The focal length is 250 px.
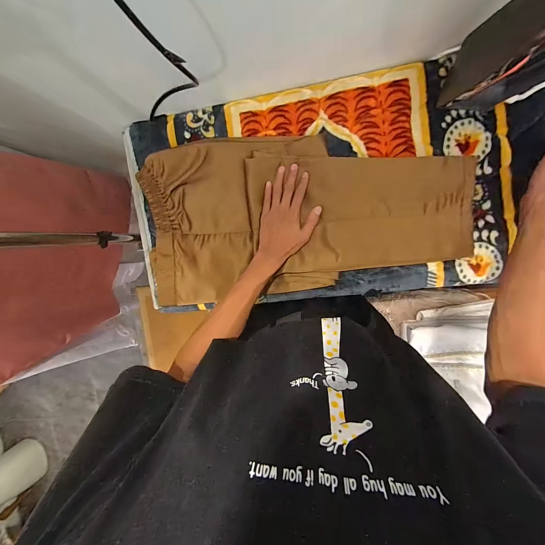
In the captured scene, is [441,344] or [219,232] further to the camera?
[441,344]

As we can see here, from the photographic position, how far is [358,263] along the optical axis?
479 millimetres

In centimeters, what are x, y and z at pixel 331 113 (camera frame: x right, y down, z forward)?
(11.0, -29.4, 47.1)

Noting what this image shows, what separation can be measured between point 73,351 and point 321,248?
0.667m

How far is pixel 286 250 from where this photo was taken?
474mm

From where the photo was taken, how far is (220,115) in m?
0.505

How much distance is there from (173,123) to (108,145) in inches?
15.95

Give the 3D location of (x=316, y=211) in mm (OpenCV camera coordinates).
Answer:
(81, -114, 474)

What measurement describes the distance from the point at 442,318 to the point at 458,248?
50.4cm

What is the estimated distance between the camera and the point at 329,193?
1.558 feet

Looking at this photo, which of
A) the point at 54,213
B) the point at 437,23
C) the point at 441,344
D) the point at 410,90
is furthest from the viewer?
the point at 441,344

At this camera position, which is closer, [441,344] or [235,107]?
[235,107]

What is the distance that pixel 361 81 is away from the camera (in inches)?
17.95

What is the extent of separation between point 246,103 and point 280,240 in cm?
27.6

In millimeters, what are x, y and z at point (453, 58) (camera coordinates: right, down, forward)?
(304, -361, 429)

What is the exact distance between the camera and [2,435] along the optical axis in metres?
1.703

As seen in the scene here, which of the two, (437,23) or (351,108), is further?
(351,108)

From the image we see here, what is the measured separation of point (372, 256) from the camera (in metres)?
0.474

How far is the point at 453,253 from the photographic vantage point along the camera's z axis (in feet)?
1.513

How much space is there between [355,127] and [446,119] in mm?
152

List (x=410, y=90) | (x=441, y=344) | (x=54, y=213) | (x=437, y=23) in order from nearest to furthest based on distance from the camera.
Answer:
1. (x=437, y=23)
2. (x=410, y=90)
3. (x=54, y=213)
4. (x=441, y=344)

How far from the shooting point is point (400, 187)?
45.6 centimetres

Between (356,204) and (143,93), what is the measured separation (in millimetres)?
461
